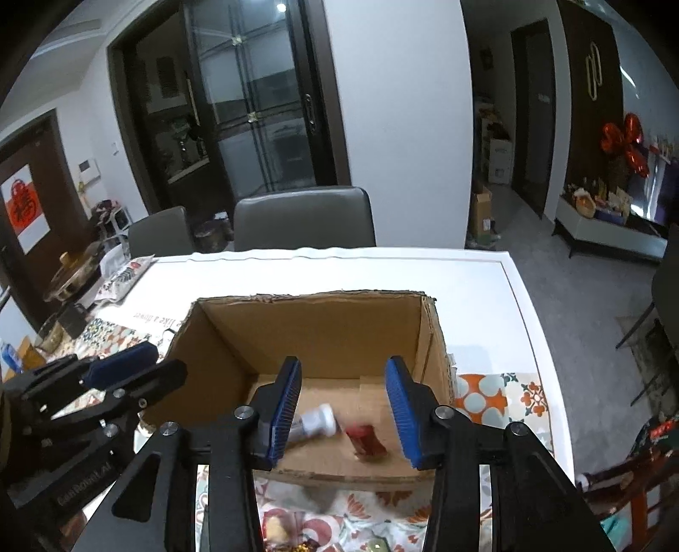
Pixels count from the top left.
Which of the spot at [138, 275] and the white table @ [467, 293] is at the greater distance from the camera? the spot at [138, 275]
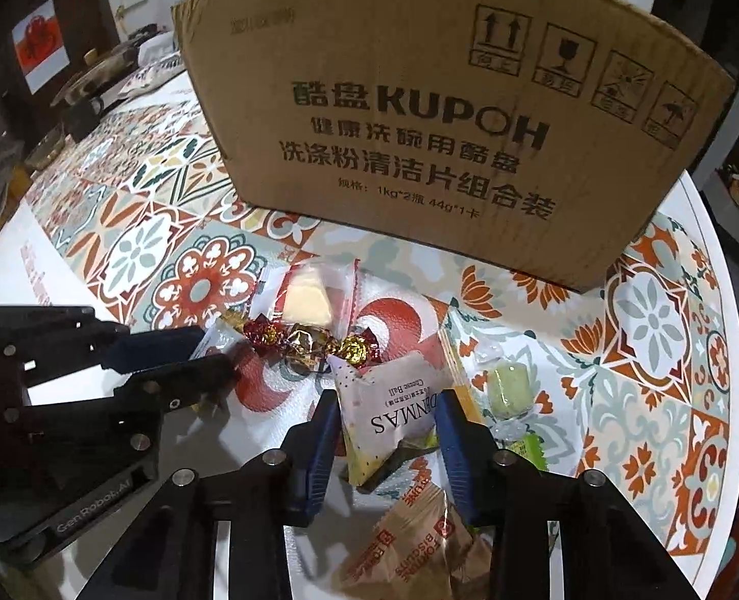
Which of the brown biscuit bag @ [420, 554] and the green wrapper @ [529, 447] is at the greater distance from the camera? the green wrapper
